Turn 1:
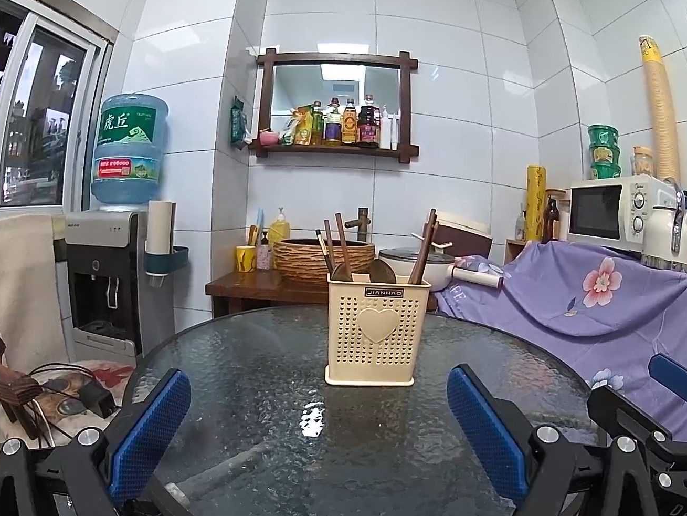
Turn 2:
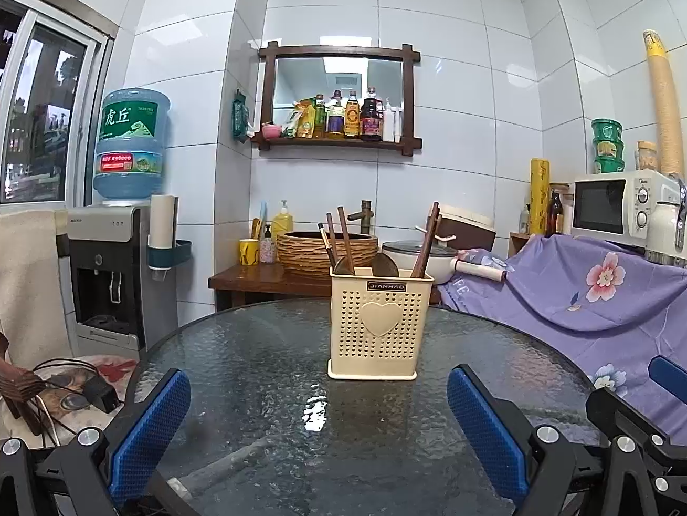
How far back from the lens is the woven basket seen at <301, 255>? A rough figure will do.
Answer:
about 109 centimetres
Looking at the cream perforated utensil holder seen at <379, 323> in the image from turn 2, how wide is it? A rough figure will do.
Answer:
about 13 centimetres
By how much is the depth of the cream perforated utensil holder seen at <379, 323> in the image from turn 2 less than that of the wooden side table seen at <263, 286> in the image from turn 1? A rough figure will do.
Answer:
65 centimetres
